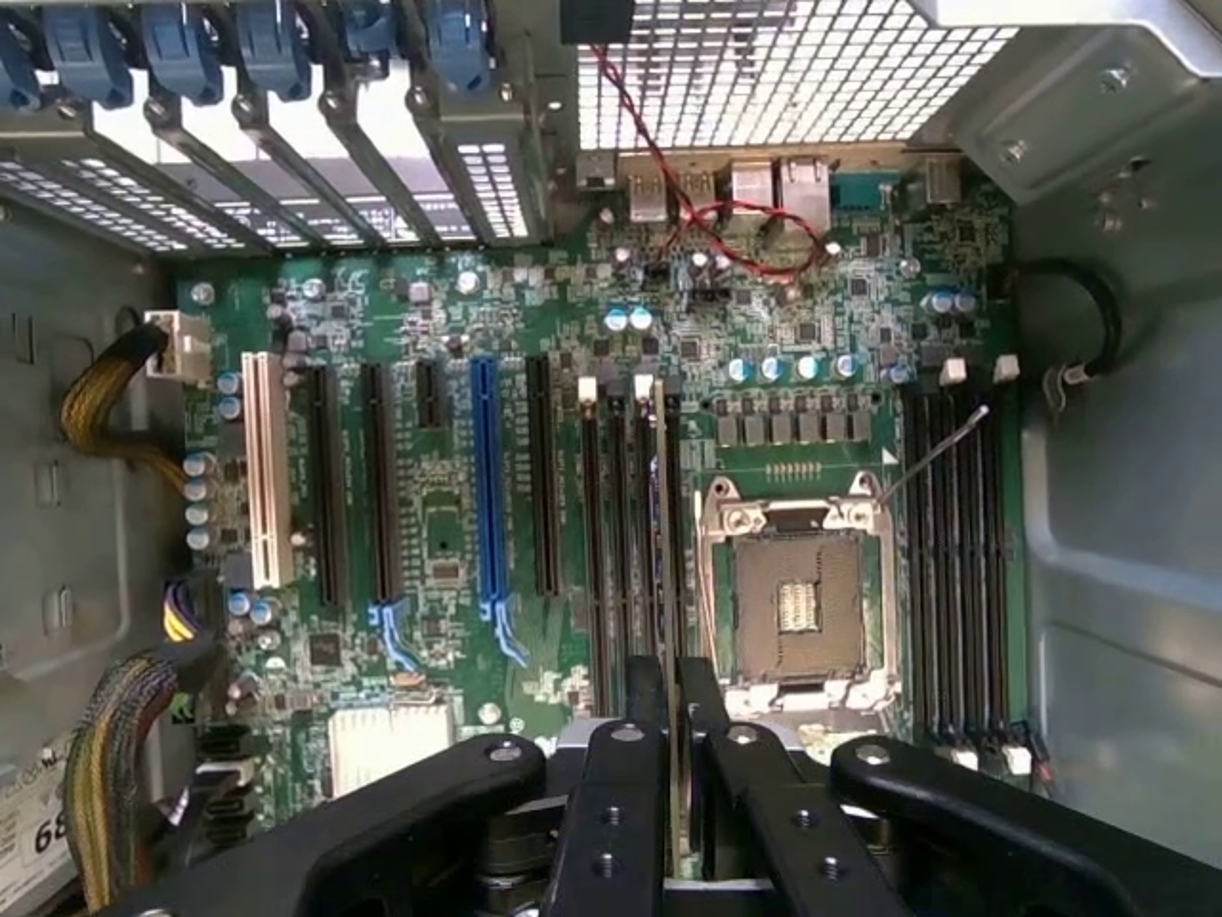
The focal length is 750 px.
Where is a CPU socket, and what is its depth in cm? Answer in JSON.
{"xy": [795, 604], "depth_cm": 29.2}
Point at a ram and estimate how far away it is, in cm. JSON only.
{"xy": [669, 554], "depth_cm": 28.8}
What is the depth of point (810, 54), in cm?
19.1
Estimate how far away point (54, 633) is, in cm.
22.2
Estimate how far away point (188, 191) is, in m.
0.216
